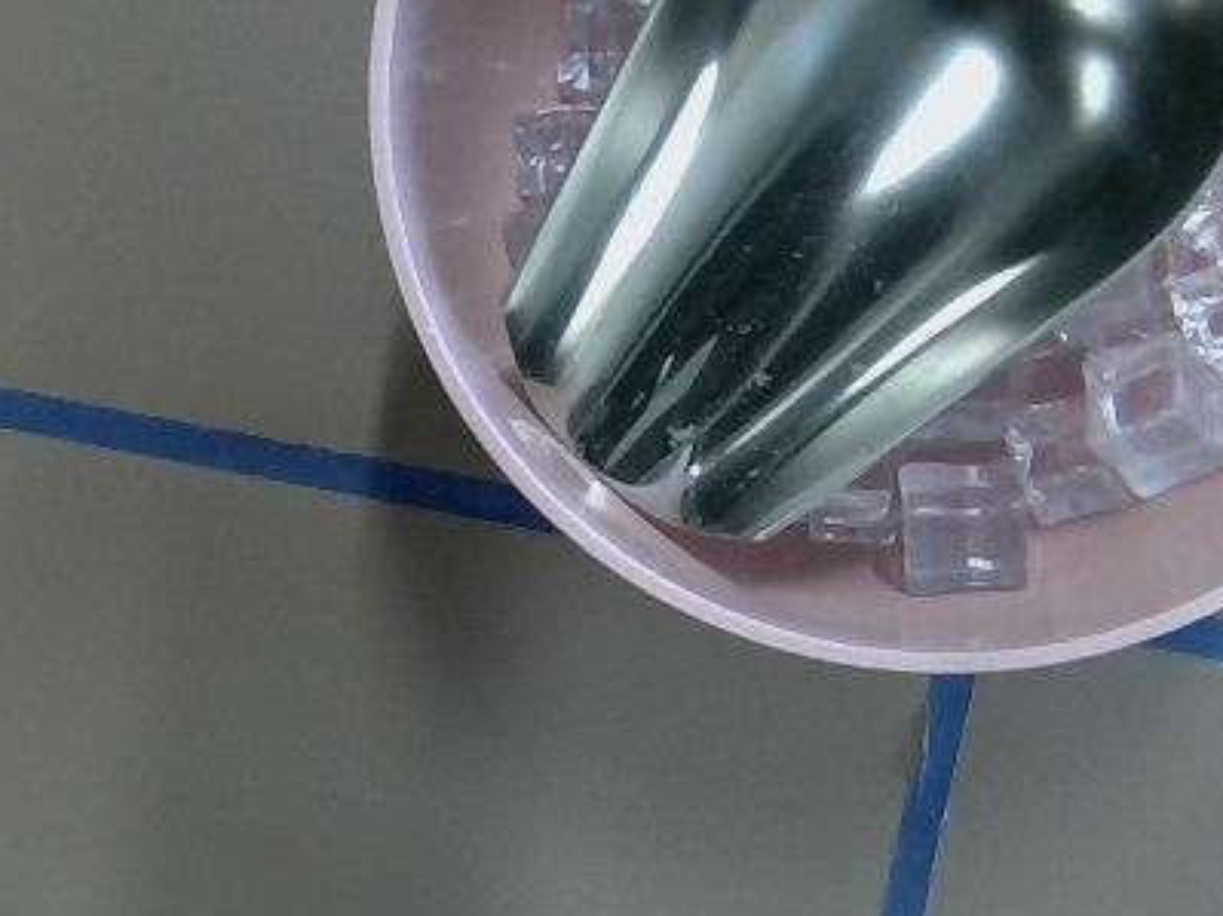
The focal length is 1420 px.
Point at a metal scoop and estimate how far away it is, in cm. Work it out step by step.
Location: (899, 127)
Endpoints: (643, 38), (1097, 286)
Apparent span = √((1097 − 643)² + (286 − 38)²) = 517 px
Real span ≈ 9.4 cm
Depth = focal length × real span ÷ apparent span = 1420 × 9.4 ÷ 517 = 25.8 cm
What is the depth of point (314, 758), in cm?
35.2
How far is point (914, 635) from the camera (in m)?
0.262
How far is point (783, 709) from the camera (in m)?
0.345
